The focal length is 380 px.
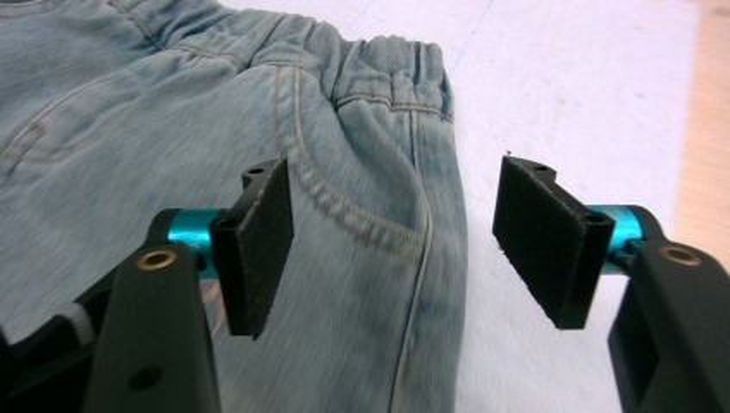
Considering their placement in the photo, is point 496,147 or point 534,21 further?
point 534,21

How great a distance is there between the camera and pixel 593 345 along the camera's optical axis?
0.458 ft

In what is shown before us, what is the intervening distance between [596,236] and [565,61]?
0.622ft

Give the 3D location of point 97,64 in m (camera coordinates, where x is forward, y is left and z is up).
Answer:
(0.202, 0.146, 0.077)

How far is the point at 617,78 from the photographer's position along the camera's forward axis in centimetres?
21.4

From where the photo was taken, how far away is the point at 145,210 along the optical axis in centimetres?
15.4

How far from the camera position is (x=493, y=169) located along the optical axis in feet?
0.590

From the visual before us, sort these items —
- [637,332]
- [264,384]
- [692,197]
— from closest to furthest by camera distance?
1. [637,332]
2. [264,384]
3. [692,197]

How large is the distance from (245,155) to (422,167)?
7.8 centimetres

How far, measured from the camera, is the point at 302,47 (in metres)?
0.201

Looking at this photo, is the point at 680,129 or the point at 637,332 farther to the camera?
the point at 680,129

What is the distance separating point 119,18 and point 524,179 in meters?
0.246

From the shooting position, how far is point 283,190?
9.9 centimetres

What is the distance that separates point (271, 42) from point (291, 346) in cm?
16.7

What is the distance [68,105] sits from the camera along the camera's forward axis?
18.3 cm

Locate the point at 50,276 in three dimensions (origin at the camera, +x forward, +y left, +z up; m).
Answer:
(0.137, 0.116, -0.026)

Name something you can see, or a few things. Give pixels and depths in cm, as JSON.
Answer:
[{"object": "denim skirt", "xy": [259, 129], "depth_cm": 17.1}]

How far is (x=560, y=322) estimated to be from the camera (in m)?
0.081
